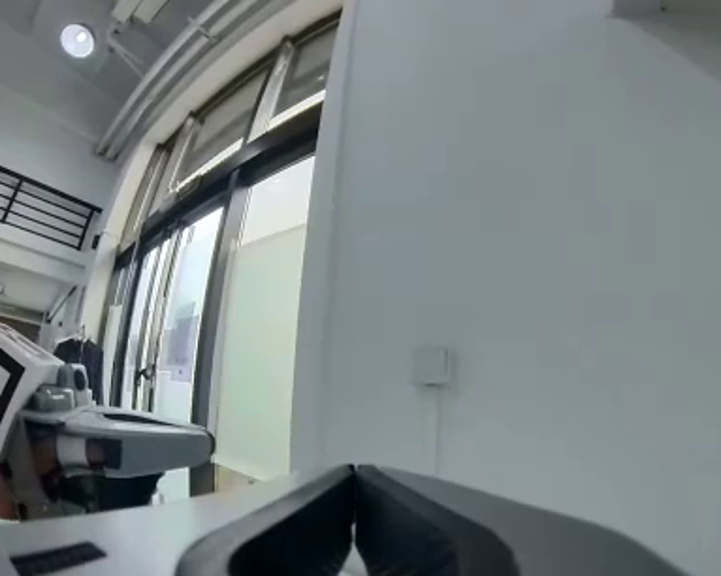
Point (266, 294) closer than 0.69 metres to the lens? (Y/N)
N
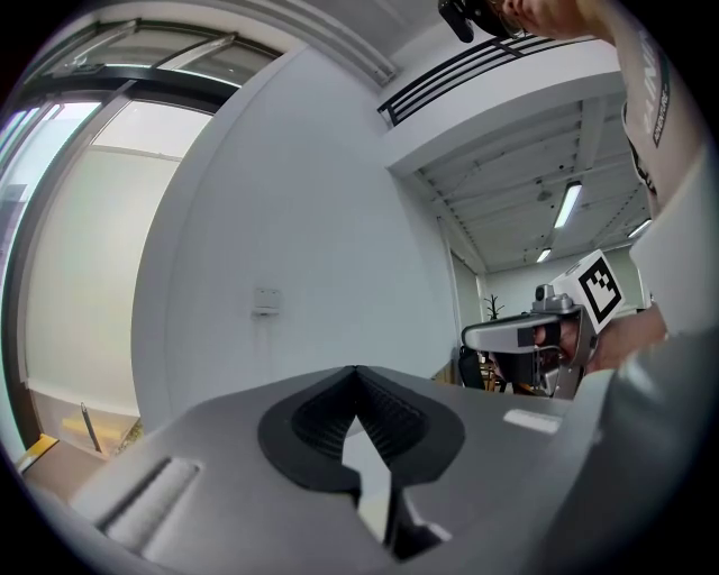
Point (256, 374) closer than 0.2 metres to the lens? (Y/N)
N
